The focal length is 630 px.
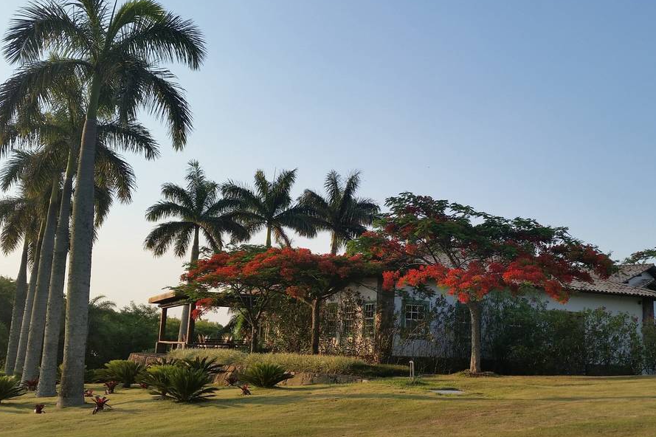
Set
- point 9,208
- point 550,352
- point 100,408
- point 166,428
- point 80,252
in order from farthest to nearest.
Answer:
point 9,208
point 550,352
point 80,252
point 100,408
point 166,428

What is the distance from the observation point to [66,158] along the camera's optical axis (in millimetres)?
23386

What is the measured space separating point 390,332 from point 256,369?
6.61 meters

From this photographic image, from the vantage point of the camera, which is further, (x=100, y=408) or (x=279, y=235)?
(x=279, y=235)

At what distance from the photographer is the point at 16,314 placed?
30658 mm

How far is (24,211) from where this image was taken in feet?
99.3

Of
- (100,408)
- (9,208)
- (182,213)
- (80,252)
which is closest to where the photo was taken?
(100,408)

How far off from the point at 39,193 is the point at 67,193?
4.28 metres

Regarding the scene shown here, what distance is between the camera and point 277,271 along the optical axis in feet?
68.0

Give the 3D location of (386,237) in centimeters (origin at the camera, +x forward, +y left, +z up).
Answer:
(1813, -167, -54)

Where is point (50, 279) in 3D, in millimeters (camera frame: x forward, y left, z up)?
(22919, 10087, -2215)

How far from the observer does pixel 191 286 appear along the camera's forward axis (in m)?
23.2

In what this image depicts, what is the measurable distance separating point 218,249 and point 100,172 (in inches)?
562

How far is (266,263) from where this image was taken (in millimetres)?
20446

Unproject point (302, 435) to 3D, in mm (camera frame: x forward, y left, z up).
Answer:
(9403, 373, -3217)

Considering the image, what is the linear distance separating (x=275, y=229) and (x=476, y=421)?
29960 mm

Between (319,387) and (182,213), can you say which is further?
(182,213)

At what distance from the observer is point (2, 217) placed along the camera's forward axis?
30537 mm

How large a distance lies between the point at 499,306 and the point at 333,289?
587 cm

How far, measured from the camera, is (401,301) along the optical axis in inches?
834

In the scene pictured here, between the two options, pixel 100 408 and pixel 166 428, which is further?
pixel 100 408

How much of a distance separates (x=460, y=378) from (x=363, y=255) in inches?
185

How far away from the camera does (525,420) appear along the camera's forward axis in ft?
31.3
